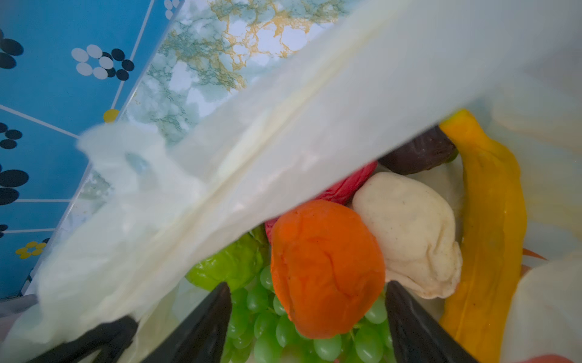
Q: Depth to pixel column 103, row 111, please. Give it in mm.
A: Around 336 mm
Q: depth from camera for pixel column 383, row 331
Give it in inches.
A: Around 5.2 in
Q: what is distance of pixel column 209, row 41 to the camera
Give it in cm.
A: Around 28.2 cm
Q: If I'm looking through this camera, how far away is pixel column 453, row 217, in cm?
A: Around 12.3 cm
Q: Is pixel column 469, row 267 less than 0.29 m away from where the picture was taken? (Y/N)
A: Y
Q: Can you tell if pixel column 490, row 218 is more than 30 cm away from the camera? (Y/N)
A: N
